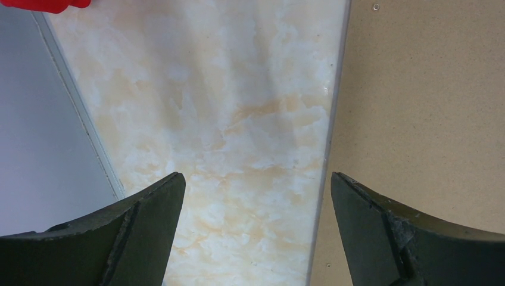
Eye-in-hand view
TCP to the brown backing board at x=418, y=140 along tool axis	35 mm
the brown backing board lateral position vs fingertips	112 mm to the right
